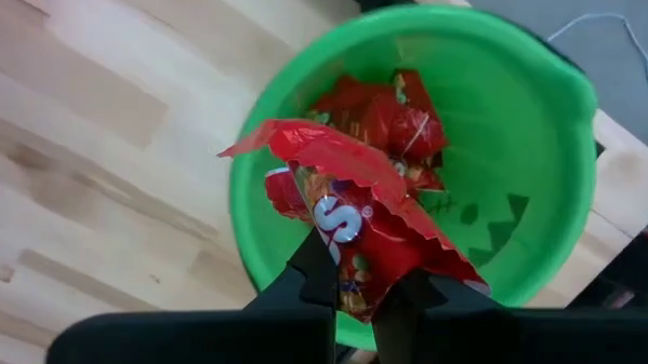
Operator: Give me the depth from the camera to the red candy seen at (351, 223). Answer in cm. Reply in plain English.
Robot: The distance from the camera to the red candy seen at (351, 223) is 8.4 cm.
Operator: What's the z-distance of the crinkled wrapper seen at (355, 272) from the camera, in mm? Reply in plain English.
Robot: The z-distance from the camera to the crinkled wrapper seen at (355, 272) is 81 mm.
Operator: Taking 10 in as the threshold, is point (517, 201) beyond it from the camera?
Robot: No.
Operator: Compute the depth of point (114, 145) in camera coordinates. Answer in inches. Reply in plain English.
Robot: The range from the camera to point (114, 145) is 11.0 in.
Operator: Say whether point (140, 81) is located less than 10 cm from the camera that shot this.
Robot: No.
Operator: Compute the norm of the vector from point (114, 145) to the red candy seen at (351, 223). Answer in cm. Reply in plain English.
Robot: Taking depth into account, point (114, 145) and the red candy seen at (351, 223) are 26.4 cm apart.
